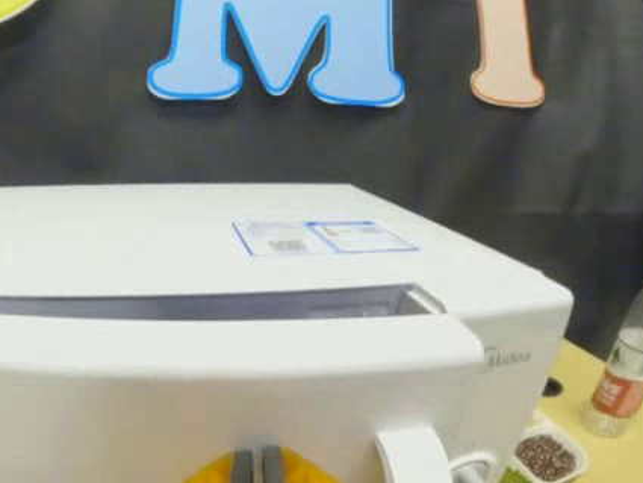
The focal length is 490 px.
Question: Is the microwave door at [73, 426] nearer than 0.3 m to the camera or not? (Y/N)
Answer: Y

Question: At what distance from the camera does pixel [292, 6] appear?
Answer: 0.594 m, roughly.

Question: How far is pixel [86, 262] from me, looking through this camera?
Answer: Estimated at 0.193 m.

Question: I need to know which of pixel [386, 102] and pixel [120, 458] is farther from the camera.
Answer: Pixel [386, 102] is the farther one.

